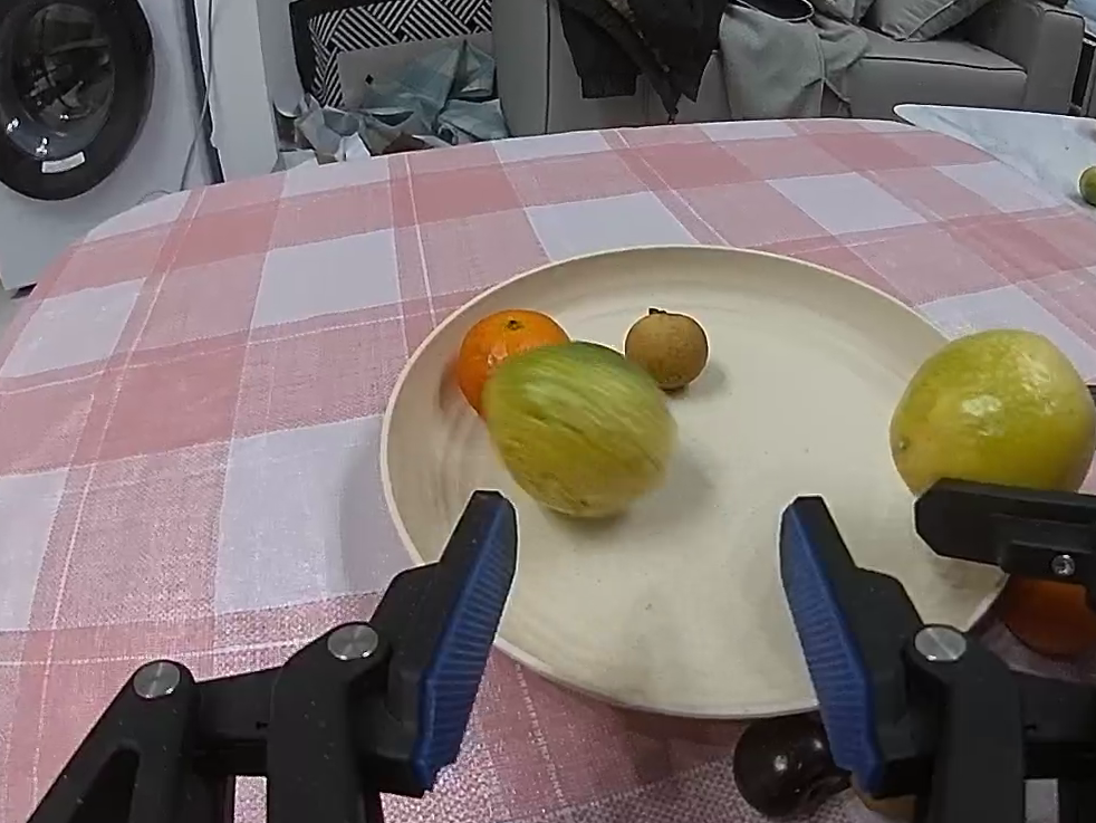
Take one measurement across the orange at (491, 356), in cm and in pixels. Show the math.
Actual size ≈ 3.5 cm
Opposite edges: (458, 383), (544, 314)
Size in the image = √((544 - 458)² + (383 - 314)²) = 110 px
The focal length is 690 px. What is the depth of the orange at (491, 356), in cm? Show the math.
Distance = focal length × actual size / size in the image = 690 × 3.5 / 110 = 22.0 cm
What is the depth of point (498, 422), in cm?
17.3
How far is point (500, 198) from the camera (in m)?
0.38
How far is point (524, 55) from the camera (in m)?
1.24
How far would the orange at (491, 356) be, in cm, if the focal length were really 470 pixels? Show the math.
Distance = focal length × actual size / size in the image = 470 × 3.5 / 110 = 15.0 cm
